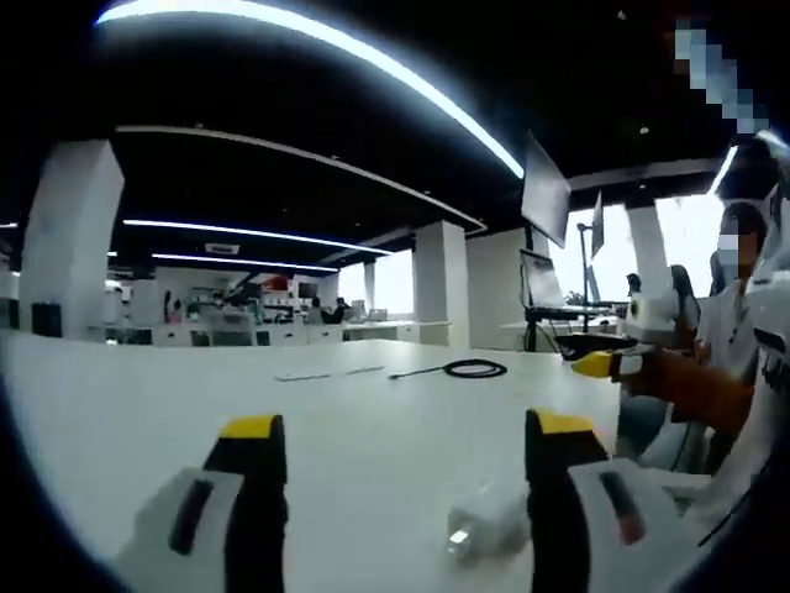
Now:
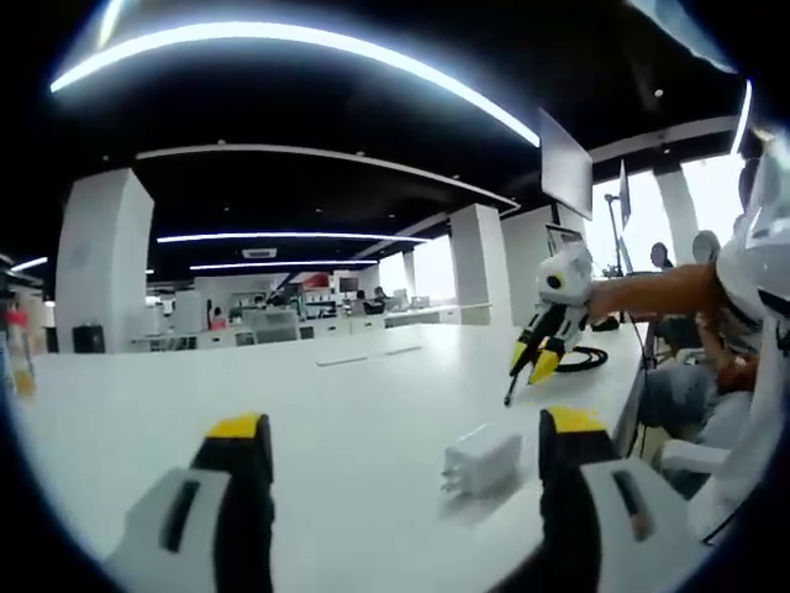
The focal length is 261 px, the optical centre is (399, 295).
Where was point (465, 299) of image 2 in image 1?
[425, 316]
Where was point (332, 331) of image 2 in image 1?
[289, 338]
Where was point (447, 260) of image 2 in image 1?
[408, 274]
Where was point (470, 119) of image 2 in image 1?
[451, 136]
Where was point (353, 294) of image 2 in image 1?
[310, 301]
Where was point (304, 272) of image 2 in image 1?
[264, 273]
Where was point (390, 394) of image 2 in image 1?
[358, 424]
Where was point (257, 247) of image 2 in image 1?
[220, 242]
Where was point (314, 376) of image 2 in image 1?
[271, 392]
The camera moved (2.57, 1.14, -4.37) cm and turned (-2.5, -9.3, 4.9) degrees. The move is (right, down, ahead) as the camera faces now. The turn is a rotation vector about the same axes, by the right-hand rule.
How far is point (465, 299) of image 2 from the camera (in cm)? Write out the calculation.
Match in image 1: (425, 316)
Lens distortion: small
With the camera's turn undone = (425, 316) rotated by (2.5, 9.3, -4.9) degrees = (470, 301)
Shift in x = 470 - 465 = 5 px, too small to triangulate
Depth: about 508.0 cm
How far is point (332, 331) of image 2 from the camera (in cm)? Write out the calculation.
Match in image 1: (289, 338)
Lens distortion: too large to triangulate
Depth: about 259.9 cm
